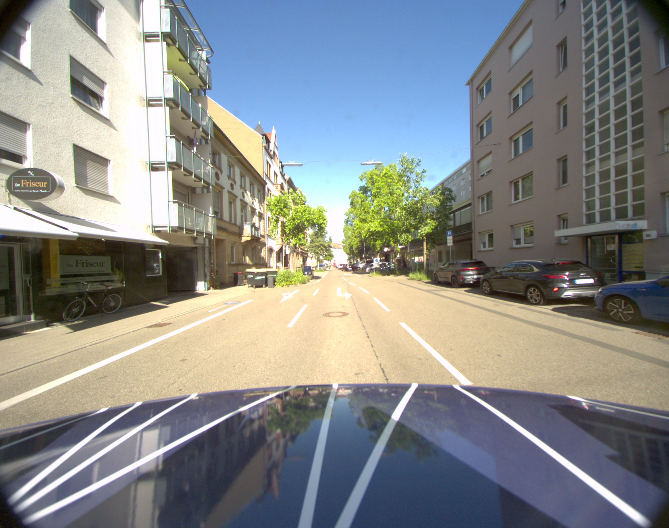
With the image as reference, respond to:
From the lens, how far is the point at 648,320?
4970mm

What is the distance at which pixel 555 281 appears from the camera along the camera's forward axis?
7.29 m

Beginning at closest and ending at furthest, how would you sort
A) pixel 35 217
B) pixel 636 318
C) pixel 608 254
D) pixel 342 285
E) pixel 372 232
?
pixel 636 318, pixel 35 217, pixel 608 254, pixel 342 285, pixel 372 232

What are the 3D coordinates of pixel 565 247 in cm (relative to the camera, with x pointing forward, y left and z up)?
(1126, -1100, 94)

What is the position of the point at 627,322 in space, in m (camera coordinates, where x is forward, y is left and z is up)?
(5.31, -6.60, -1.27)

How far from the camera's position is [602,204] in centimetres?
1045

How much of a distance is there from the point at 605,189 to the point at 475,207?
8.23 metres

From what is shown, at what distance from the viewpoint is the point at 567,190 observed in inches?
436

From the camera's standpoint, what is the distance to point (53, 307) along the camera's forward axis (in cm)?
675

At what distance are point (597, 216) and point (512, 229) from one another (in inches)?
190

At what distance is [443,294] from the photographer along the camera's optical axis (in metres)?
11.7

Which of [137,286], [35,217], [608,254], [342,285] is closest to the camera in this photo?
[35,217]

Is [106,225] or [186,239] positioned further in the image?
[186,239]

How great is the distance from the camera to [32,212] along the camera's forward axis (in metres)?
6.38

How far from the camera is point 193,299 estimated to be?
11.9m

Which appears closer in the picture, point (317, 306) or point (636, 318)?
point (636, 318)

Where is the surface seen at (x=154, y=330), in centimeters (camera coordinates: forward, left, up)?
(689, 531, -187)

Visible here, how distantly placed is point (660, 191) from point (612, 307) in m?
6.02

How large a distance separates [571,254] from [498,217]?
5.55 meters

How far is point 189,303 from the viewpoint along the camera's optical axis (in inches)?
438

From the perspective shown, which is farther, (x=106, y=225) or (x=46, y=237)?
(x=106, y=225)

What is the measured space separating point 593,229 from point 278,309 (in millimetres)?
12464

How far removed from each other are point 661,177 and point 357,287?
42.6ft
